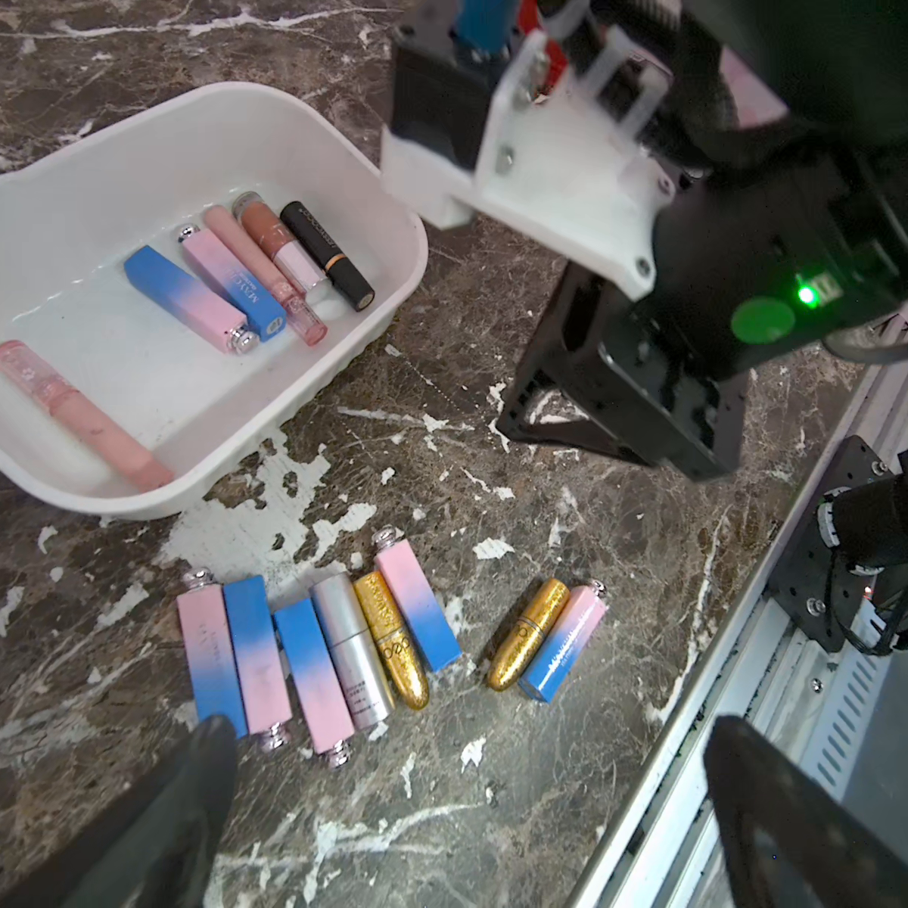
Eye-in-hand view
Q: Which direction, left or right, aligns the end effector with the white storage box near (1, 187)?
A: left
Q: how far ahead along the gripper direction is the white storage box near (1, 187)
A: The white storage box near (1, 187) is 20.4 cm ahead.
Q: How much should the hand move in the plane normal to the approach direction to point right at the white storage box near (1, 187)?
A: To center the white storage box near (1, 187) on the tool axis, the gripper moves 22.1 cm to the left and 8.5 cm up.
